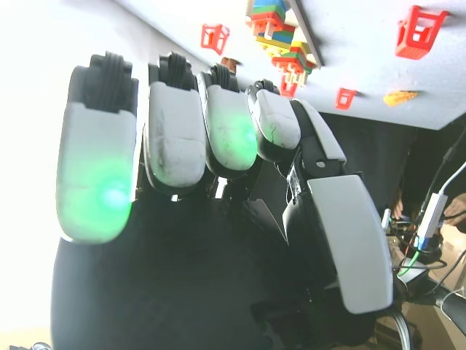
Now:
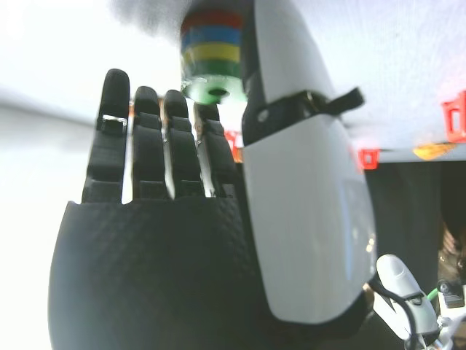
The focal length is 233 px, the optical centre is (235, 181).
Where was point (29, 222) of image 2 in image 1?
[30, 60]
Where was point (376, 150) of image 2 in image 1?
[352, 92]
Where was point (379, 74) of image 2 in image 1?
out of view
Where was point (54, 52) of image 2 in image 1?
out of view
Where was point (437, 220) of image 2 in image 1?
[394, 189]
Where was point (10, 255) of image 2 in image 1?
[10, 84]
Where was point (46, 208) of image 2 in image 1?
[46, 54]
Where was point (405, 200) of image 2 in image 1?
[372, 164]
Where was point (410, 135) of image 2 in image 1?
[379, 73]
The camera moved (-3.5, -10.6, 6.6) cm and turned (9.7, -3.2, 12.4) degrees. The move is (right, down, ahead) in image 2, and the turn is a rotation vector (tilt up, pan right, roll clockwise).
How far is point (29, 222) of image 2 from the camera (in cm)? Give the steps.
Same point in image 1: (30, 60)
Lens distortion: too large to triangulate
Depth by eye ~ 29.3 cm
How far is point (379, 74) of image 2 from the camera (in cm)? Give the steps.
Same point in image 1: out of view, so can't triangulate
Depth by eye ~ 17.4 cm
